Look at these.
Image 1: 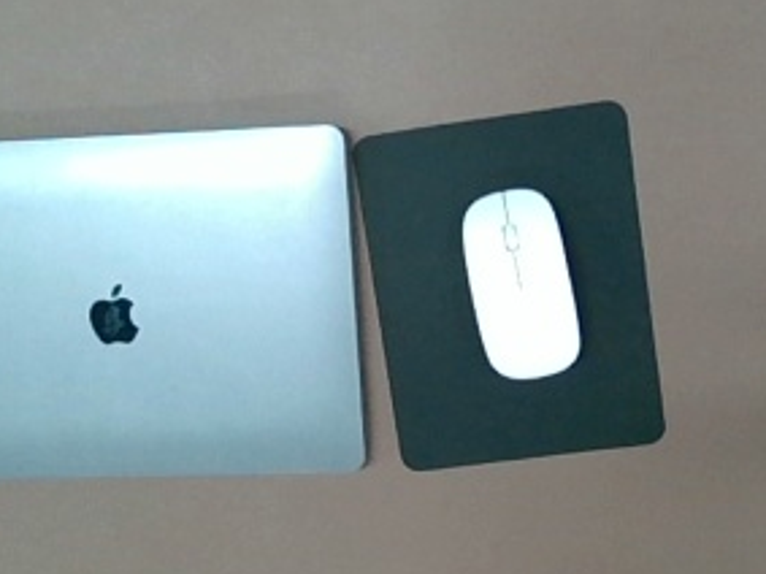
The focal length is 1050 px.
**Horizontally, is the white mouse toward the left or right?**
right

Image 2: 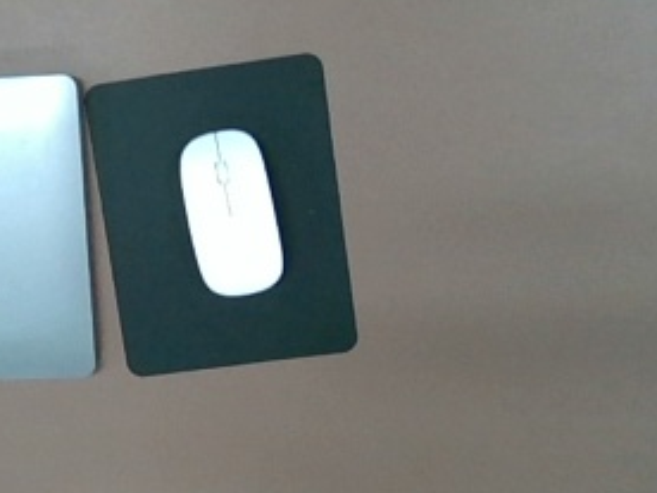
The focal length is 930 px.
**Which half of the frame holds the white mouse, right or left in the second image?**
left

